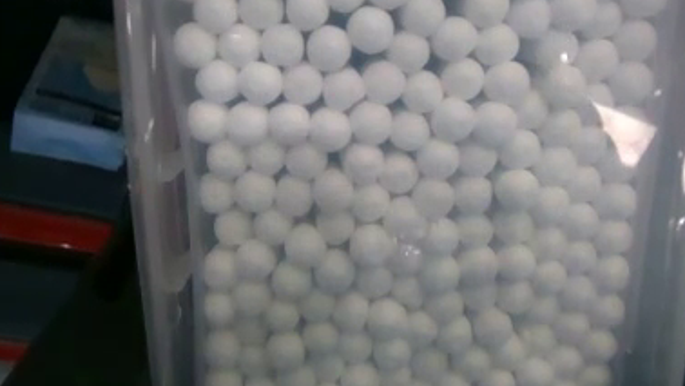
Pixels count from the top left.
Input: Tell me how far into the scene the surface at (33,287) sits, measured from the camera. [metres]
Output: 0.942 m
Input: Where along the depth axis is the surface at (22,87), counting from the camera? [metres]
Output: 0.670 m
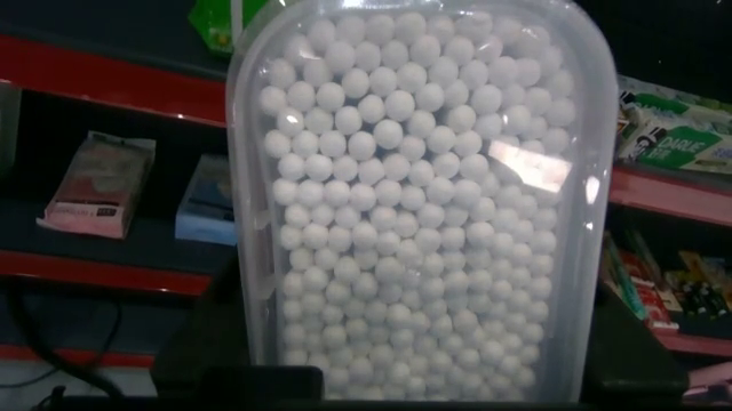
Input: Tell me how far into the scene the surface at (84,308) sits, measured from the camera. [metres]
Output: 0.898 m
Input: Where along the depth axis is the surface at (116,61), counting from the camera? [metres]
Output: 0.316 m
